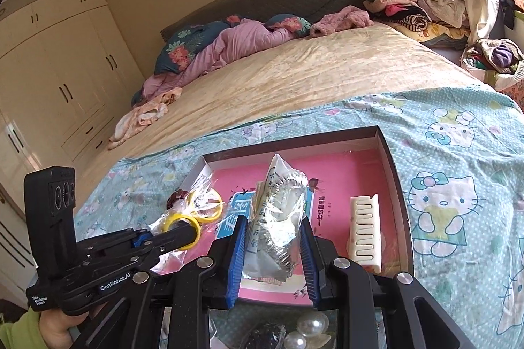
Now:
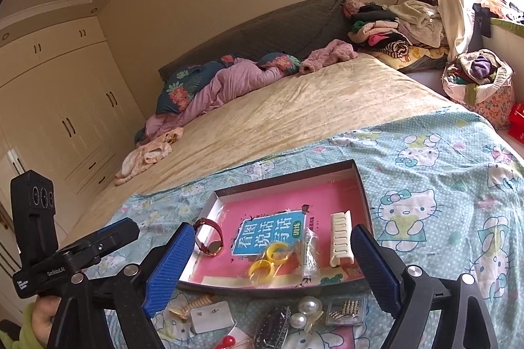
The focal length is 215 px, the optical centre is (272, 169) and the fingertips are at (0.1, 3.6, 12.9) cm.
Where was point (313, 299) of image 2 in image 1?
[319, 317]
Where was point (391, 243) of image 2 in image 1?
[425, 243]
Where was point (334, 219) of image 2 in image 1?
[356, 206]
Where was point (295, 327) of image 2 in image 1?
out of view
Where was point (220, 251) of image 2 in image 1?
[202, 233]
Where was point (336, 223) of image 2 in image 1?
[360, 212]
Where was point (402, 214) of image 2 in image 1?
[439, 204]
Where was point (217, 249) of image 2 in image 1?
[199, 230]
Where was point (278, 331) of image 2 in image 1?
out of view
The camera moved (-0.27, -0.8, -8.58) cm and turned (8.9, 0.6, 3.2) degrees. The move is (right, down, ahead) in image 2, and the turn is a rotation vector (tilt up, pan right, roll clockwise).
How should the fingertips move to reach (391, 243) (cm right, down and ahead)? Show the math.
In image 1: (425, 243)
Lens distortion: too large to triangulate
Depth by eye ≈ 23.5 cm
Right of the camera ≈ 15.4 cm
Down from the camera ≈ 9.6 cm
From the fingertips = (right, down, depth) − fingertips = (15.4, 9.6, 23.5) − (0.1, 3.6, 12.9) = (15.3, 6.0, 10.6) cm
Would closing now pinch that exact spot? no
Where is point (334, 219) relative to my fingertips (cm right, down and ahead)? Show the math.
In image 1: (356, 206)
Lens distortion: too large to triangulate
Depth by eye ≈ 26.1 cm
Right of the camera ≈ 7.9 cm
Down from the camera ≈ 6.5 cm
From the fingertips = (right, down, depth) − fingertips = (7.9, 6.5, 26.1) − (0.1, 3.6, 12.9) = (7.8, 2.9, 13.2) cm
Would closing now pinch that exact spot? no
